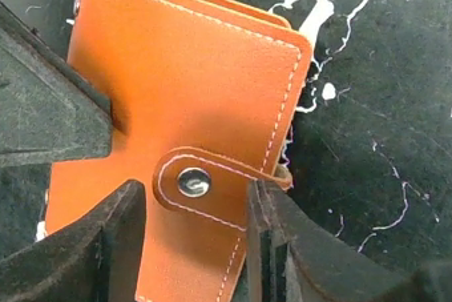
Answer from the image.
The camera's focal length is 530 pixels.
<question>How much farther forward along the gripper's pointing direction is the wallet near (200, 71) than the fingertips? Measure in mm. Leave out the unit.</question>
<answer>26</answer>
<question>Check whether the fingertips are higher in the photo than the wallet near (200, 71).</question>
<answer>no</answer>
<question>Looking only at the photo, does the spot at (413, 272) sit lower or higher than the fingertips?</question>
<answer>lower</answer>
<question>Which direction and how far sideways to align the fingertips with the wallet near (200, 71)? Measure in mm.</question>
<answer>2 to the right</answer>
